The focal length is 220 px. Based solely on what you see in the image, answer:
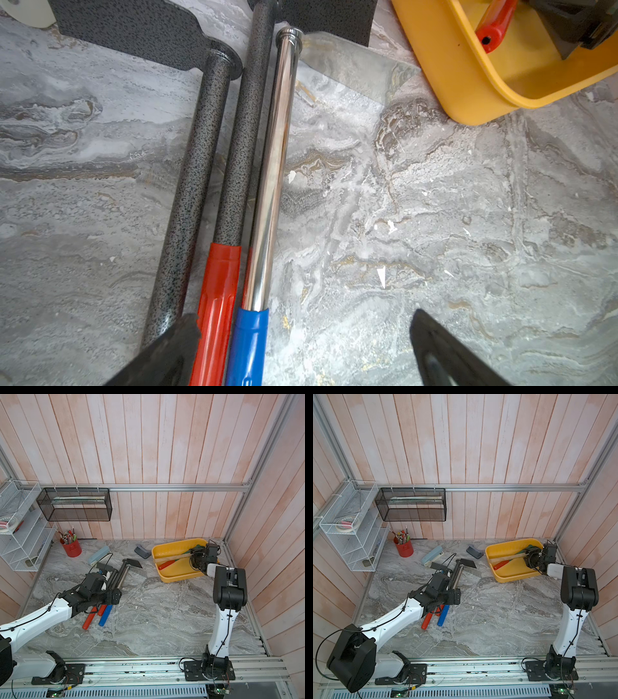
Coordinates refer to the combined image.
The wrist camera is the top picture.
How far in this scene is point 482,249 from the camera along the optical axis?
252mm

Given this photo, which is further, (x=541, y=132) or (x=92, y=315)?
(x=541, y=132)

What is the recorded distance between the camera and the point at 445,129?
27.0 cm

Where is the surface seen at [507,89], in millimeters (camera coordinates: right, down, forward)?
(189, -93, 200)

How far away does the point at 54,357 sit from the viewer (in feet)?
0.488

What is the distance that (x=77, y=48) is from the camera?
0.186 meters

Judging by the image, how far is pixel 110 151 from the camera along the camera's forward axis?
179 millimetres

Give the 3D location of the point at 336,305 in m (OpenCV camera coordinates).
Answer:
(0.031, 0.094, 0.201)

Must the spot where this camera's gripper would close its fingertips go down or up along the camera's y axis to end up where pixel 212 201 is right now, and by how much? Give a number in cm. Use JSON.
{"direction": "up", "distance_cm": 4.7}

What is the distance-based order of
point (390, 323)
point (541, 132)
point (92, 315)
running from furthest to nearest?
point (541, 132)
point (390, 323)
point (92, 315)

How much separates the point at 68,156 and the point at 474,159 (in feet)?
1.357

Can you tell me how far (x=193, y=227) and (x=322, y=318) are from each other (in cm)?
13.2

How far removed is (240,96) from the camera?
0.619 ft

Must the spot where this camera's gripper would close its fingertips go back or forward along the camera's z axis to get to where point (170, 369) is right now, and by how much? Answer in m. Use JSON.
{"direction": "back", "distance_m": 0.020}

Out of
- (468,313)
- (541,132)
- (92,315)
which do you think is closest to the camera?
(92,315)

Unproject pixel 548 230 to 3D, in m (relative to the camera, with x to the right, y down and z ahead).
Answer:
(0.320, 0.041, 0.282)

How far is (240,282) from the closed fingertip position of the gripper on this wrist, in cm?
10.6

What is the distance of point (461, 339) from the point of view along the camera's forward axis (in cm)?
22.5

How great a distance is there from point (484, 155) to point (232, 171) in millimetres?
308

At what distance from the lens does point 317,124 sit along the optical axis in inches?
9.01

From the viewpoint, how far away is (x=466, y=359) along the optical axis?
66mm

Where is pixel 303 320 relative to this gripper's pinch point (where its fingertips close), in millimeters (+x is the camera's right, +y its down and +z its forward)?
(0, 52, 97)

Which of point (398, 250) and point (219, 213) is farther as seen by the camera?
point (398, 250)

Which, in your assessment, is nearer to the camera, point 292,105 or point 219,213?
point 219,213

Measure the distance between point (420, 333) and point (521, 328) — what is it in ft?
0.888

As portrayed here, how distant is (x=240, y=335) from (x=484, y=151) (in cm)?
33.8

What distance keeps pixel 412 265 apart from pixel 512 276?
138mm
